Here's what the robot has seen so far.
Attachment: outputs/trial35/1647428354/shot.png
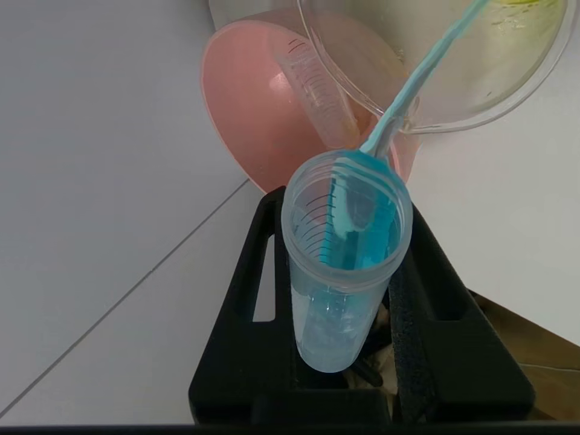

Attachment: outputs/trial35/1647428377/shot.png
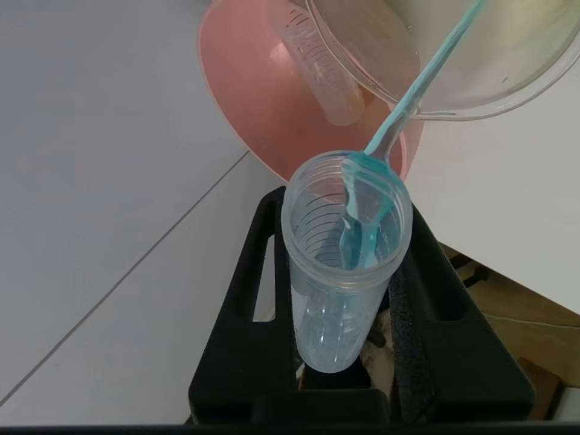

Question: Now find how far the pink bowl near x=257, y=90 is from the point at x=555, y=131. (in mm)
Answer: 193 millimetres.

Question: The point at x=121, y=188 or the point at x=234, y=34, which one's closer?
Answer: The point at x=234, y=34.

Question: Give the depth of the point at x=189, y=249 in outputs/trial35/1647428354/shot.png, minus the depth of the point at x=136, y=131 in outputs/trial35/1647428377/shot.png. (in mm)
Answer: 115 millimetres.

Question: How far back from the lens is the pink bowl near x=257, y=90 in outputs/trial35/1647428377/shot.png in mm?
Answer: 284 millimetres.

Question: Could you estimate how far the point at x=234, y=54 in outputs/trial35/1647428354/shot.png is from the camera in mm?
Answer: 245 millimetres.

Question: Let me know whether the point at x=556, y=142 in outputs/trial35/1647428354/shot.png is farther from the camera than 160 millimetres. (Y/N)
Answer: Y.

